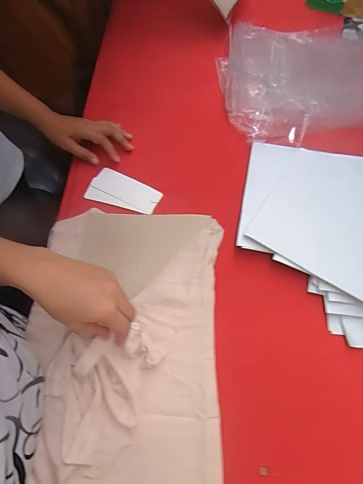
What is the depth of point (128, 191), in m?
0.512
